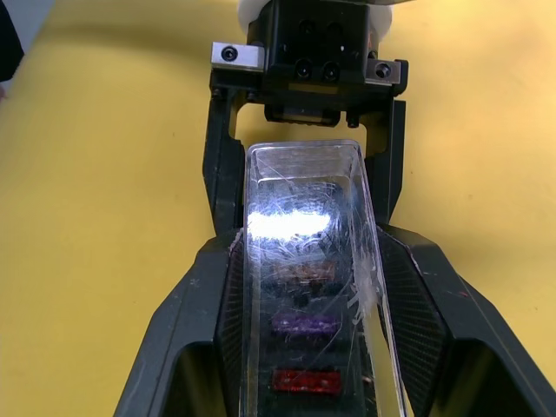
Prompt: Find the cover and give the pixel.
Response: x=303, y=261

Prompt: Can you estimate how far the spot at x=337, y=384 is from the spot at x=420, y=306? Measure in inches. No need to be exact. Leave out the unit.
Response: 1

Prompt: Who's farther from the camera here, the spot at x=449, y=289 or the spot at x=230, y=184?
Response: spot at x=230, y=184

